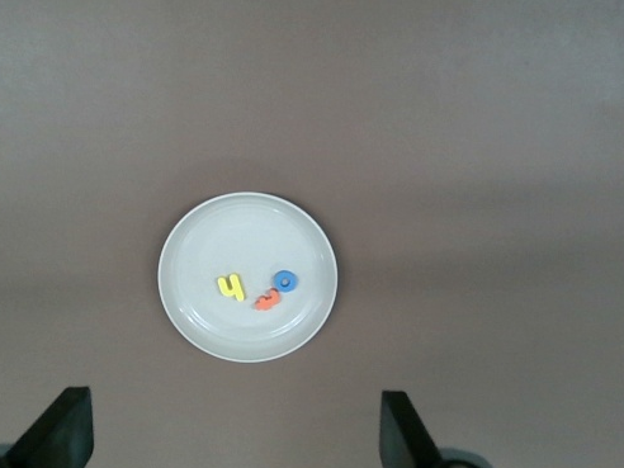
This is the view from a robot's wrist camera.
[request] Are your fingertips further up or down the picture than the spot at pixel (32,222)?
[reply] down
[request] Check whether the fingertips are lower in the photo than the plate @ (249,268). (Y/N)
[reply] Y
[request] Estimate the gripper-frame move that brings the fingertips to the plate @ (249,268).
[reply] 1.3 cm to the left, 3.9 cm down, 39.8 cm forward
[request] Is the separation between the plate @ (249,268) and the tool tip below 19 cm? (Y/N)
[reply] N
